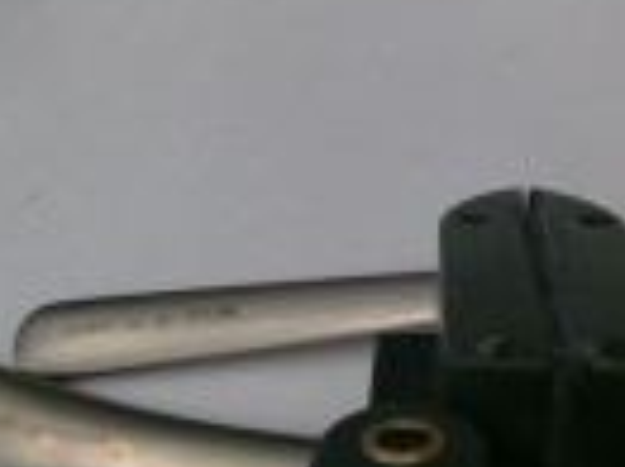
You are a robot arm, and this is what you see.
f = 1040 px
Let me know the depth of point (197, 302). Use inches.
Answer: About 6.6 in from the camera.
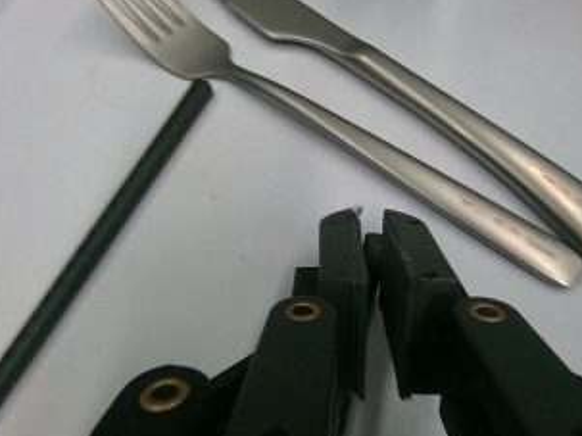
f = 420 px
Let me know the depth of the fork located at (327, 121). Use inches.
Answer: About 5.3 in from the camera.
